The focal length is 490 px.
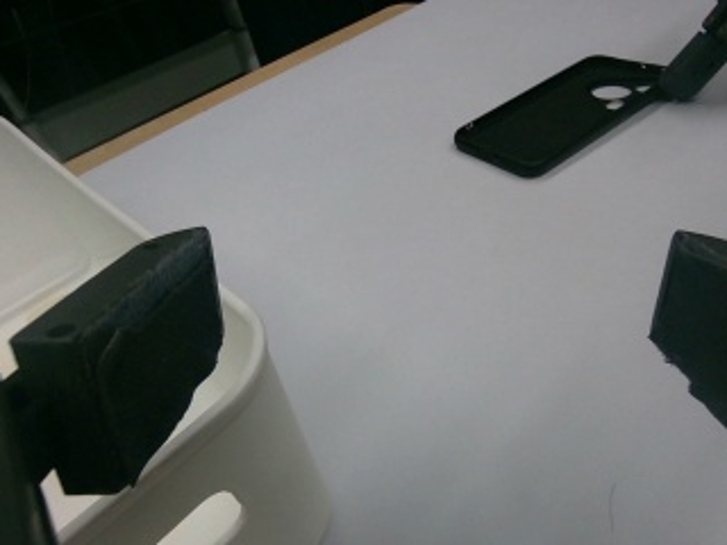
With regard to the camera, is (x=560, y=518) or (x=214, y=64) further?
(x=214, y=64)

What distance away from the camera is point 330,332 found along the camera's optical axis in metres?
0.242

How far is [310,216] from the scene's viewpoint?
0.322m

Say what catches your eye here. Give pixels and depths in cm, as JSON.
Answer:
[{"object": "case", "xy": [546, 112], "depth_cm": 36.2}, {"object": "long white bin", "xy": [251, 453], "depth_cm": 12.0}]

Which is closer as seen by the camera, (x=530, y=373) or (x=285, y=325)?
(x=530, y=373)

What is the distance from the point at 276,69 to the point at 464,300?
1.559 feet

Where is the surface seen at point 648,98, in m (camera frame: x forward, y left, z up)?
(0.344, -0.209, 0.128)

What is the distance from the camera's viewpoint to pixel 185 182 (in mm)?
391

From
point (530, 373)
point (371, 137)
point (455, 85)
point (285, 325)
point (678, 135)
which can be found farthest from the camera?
point (455, 85)

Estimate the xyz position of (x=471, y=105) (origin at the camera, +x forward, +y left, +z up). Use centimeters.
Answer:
(40.0, -8.9, 13.8)

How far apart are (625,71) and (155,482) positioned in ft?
1.428

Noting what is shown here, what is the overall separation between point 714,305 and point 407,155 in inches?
11.67

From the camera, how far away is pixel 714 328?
7.5 cm

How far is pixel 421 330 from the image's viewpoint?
0.757 feet

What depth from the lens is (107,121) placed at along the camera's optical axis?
1.685m

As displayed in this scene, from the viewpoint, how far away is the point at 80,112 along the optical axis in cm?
162.1

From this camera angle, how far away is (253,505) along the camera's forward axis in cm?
12.9

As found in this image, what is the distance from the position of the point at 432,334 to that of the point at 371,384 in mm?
37
